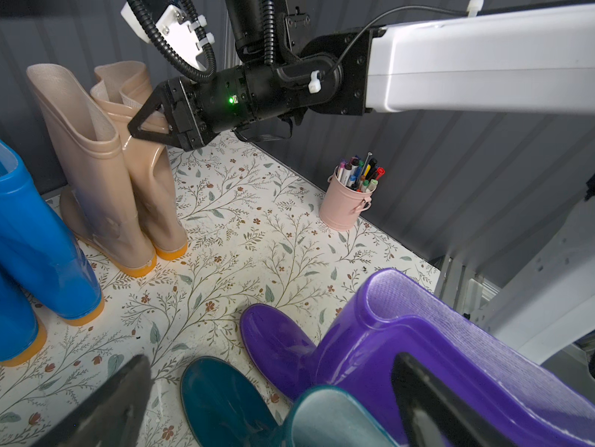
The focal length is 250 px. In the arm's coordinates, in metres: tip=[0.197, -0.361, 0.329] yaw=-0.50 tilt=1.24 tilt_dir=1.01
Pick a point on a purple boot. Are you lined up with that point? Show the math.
Purple boot: pixel (372, 332)
Going straight down, the gripper lands at: (225, 446)
Gap right in the picture ≈ 0.087 m
Gap up in the picture ≈ 0.043 m
Picture right, in the arm's axes = (cos(yaw), sin(yaw)) = (cos(-0.50), sin(-0.50)) = (0.878, -0.479)
Picture up, in the arm's axes = (-sin(yaw), cos(yaw)) = (0.479, 0.878)
Move = gap right × picture right + gap up × picture up = 0.087 × (0.878, -0.479) + 0.043 × (0.479, 0.878) = (0.097, -0.004) m
Goal = tip + move = (0.197, -0.361) + (0.097, -0.004) = (0.294, -0.365) m
Length of the move = √(0.097² + (-0.004)²) = 0.097 m
Lined up (within 0.02 m)? 0.097 ≥ 0.02, so no
